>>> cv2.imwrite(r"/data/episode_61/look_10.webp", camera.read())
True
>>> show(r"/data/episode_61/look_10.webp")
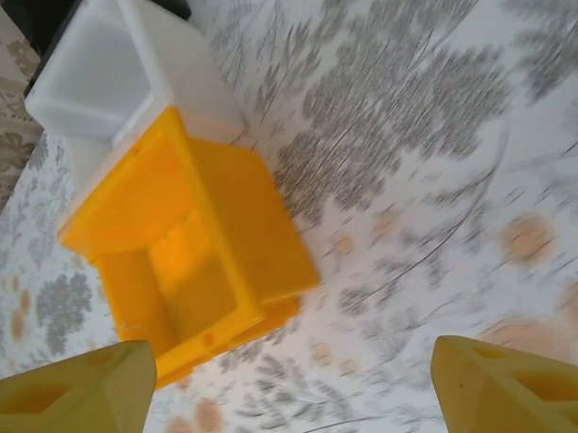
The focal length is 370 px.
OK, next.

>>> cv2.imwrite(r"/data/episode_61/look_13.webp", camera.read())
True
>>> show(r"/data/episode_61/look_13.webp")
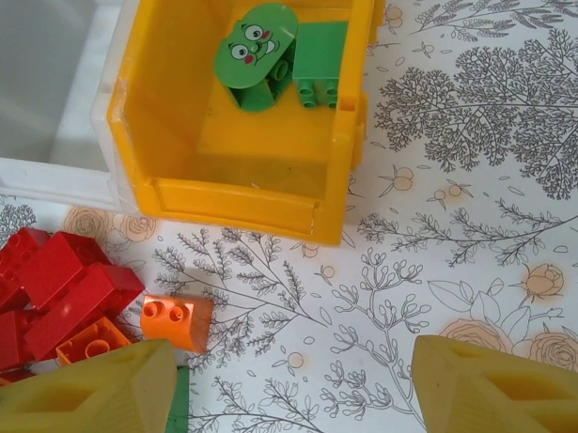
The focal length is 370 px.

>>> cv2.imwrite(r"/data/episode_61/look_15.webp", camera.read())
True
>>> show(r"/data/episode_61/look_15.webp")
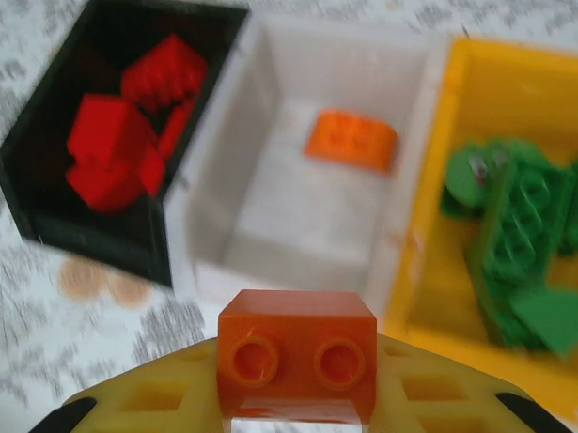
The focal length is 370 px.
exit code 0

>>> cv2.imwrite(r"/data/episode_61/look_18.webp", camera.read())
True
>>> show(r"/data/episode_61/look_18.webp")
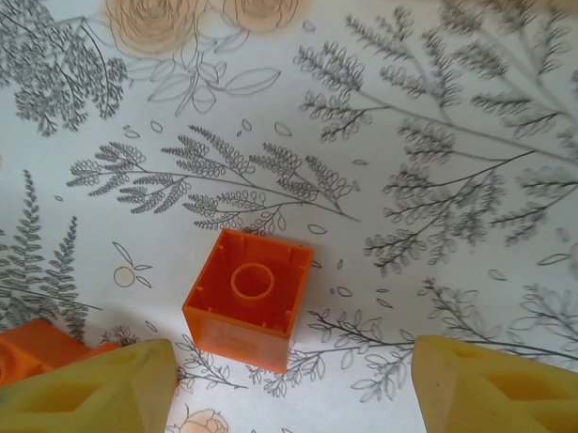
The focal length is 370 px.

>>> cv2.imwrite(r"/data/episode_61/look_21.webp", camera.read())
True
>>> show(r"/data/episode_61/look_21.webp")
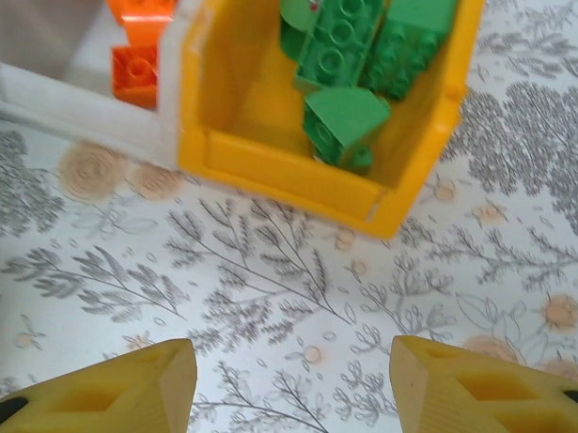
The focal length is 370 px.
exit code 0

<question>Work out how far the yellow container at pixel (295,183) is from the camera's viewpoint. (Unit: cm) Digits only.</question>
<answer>18.4</answer>
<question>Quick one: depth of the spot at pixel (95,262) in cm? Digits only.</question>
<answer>21.3</answer>
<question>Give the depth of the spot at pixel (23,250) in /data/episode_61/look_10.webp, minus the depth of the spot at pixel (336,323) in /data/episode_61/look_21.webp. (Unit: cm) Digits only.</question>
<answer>26.6</answer>
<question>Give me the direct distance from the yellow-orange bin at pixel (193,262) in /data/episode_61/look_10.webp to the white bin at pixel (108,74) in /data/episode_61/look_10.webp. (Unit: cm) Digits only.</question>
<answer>16.5</answer>
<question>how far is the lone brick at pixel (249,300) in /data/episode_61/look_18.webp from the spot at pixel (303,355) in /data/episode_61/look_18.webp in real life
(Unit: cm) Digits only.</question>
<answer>3.6</answer>
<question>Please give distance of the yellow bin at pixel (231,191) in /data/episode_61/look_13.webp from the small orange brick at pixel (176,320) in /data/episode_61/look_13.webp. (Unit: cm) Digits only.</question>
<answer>7.7</answer>
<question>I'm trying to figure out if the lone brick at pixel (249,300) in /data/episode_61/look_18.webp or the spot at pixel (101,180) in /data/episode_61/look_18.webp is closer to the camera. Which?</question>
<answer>lone brick at pixel (249,300) in /data/episode_61/look_18.webp</answer>
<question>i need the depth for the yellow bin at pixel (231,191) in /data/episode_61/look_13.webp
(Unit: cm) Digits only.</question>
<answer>19.5</answer>
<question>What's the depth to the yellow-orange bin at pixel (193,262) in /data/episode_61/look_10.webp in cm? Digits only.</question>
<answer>28.6</answer>
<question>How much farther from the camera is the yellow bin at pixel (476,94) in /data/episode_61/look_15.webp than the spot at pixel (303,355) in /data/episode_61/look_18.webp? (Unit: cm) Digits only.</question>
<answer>9.1</answer>
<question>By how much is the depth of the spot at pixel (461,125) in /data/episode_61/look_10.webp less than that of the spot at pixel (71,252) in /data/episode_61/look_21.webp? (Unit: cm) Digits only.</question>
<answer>3.0</answer>
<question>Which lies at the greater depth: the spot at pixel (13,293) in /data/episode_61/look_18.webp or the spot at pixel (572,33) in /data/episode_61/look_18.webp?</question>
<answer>spot at pixel (13,293) in /data/episode_61/look_18.webp</answer>
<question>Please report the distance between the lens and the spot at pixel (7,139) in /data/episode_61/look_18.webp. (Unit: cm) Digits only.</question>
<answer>14.6</answer>
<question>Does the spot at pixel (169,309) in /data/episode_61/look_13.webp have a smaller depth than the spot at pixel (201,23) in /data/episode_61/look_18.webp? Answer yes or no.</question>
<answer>no</answer>
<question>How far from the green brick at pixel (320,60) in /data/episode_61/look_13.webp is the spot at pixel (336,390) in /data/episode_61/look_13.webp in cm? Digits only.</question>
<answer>18.9</answer>
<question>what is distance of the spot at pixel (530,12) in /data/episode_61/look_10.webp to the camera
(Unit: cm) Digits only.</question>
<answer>16.9</answer>
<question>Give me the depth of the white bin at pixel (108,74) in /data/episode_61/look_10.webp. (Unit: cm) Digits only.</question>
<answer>29.0</answer>
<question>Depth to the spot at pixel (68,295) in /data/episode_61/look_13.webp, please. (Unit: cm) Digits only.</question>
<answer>21.6</answer>
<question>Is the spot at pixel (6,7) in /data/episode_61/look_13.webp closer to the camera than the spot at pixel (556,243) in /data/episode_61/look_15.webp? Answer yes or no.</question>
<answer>no</answer>
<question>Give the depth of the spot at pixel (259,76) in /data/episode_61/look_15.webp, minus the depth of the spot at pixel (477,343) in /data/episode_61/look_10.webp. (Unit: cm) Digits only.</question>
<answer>15.3</answer>
